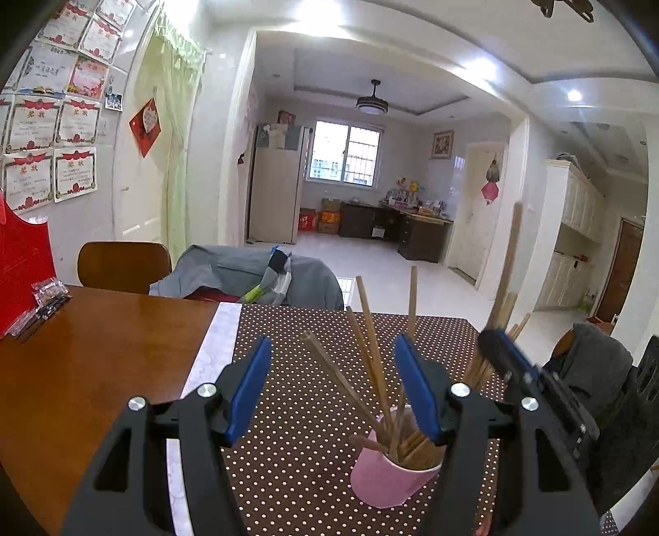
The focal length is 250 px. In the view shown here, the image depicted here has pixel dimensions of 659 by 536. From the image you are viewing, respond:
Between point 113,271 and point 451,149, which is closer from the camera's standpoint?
point 113,271

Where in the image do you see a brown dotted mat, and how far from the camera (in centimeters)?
(297,412), 30.4 centimeters

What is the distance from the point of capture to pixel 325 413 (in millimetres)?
309

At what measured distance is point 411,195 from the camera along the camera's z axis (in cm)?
440.7

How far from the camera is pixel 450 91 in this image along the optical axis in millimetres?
2432

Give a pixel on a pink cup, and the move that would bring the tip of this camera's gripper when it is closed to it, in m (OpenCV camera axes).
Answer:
(391,478), offset (0.051, 0.134, 0.026)

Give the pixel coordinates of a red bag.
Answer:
[21,268]

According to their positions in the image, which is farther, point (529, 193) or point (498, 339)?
point (529, 193)

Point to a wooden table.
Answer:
[82, 371]

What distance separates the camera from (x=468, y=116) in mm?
2884

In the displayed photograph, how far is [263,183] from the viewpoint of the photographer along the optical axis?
319.7cm

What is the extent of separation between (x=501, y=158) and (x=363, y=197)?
2.643 m

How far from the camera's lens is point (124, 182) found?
1.020m

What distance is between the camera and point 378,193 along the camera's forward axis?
4.597 metres

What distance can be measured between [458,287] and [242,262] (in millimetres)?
2809

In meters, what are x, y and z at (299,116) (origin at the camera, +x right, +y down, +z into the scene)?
(-0.573, -2.856, 3.870)

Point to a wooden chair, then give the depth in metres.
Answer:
(124, 264), 0.608 metres

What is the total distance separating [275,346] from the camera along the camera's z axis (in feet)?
1.406

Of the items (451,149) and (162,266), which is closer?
(162,266)

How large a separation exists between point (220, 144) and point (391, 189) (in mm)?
3583

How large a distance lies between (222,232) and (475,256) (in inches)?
124.75

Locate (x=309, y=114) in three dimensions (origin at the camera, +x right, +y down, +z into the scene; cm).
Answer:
(-39.1, -289.0, 389.1)
